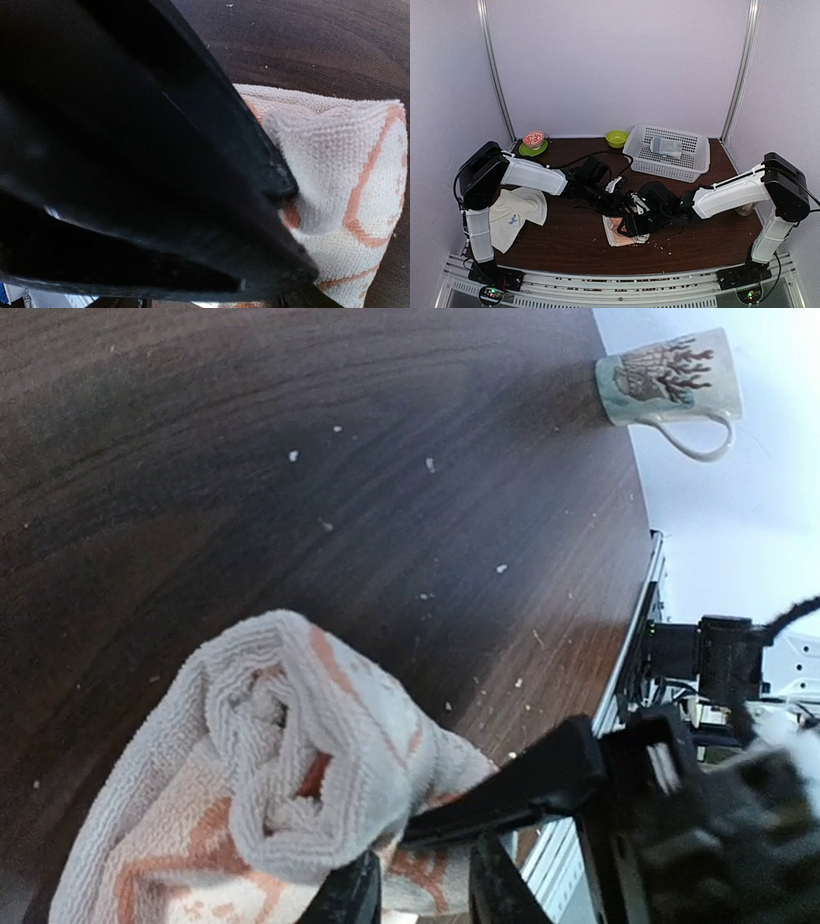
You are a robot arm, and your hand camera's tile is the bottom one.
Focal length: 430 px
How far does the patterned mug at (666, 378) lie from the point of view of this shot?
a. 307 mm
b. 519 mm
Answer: a
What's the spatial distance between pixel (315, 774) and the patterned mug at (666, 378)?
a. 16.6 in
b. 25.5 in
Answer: a
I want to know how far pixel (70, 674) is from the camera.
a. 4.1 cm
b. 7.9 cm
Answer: b
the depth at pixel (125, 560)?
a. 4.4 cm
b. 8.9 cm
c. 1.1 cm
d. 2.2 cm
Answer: b
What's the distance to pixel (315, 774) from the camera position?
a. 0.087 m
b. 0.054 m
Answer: a
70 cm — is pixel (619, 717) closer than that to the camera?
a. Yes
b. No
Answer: a
